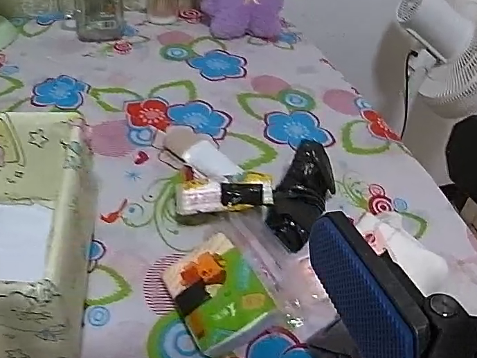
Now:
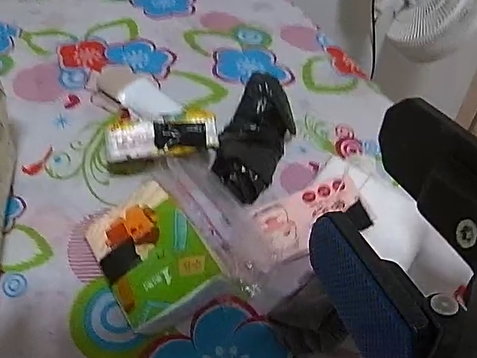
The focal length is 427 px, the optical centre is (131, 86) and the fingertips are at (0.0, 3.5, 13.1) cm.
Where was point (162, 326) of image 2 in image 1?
[224, 350]
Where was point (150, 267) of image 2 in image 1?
[218, 303]
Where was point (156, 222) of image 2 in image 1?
[224, 266]
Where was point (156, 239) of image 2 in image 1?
[223, 280]
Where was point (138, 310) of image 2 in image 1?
[208, 337]
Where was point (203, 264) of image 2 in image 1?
[262, 300]
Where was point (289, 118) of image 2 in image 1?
[330, 179]
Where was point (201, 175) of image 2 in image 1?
[257, 227]
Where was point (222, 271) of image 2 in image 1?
[276, 306]
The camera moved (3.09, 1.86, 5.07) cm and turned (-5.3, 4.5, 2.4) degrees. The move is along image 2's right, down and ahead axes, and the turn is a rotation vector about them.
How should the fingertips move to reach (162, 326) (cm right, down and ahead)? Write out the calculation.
In image 1: (224, 350)
Lens distortion: too large to triangulate
Estimated depth ≈ 19.4 cm
Right of the camera ≈ 1.6 cm
Down from the camera ≈ 12.3 cm
Offset = (right, down, depth) − fingertips = (1.6, 12.3, 19.4) − (0.0, 3.5, 13.1) = (1.6, 8.8, 6.3) cm
Would the fingertips close on that exact spot? no
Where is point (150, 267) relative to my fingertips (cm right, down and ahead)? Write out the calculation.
In image 1: (218, 303)
Lens distortion: too large to triangulate
Estimated depth ≈ 20.3 cm
Right of the camera ≈ 1.0 cm
Down from the camera ≈ 9.2 cm
Offset = (right, down, depth) − fingertips = (1.0, 9.2, 20.3) − (0.0, 3.5, 13.1) = (1.0, 5.7, 7.2) cm
Would the fingertips close on that exact spot? no
